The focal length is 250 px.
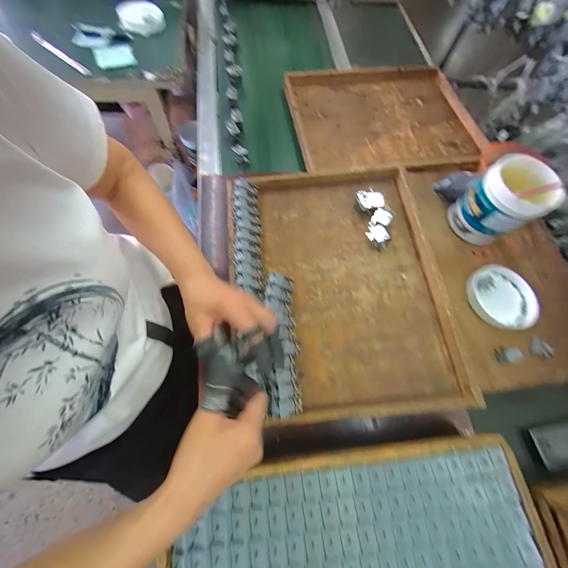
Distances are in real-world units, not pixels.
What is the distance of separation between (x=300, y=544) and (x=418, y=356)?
32.3 centimetres

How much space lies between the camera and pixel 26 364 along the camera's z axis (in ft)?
0.608

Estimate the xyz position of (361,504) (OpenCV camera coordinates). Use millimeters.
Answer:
(106, 299, 334)

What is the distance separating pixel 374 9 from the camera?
0.808 metres

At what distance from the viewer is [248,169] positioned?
62.7cm

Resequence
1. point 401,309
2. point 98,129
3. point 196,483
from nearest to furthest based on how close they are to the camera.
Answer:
point 196,483
point 98,129
point 401,309

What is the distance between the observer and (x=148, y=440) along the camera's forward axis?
16.27 inches

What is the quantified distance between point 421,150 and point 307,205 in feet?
1.215

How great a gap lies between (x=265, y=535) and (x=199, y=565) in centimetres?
8.4

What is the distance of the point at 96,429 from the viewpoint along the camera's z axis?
337mm

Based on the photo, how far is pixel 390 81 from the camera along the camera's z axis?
716mm

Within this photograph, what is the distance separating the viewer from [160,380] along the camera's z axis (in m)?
0.377

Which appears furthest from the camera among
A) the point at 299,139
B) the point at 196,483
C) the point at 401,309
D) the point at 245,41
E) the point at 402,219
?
the point at 245,41

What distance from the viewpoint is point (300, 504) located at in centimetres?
33.3

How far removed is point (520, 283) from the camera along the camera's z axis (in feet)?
1.608

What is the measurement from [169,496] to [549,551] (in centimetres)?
48.5

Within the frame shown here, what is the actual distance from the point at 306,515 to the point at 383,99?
93.7cm

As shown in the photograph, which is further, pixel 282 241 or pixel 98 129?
pixel 282 241

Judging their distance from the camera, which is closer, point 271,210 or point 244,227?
point 244,227

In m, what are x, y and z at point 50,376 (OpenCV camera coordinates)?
(-0.189, 0.075, 0.200)

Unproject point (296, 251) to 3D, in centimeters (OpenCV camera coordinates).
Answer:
(2.6, -6.8, 52.4)

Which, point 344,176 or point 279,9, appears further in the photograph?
point 279,9

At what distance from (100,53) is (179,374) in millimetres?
858
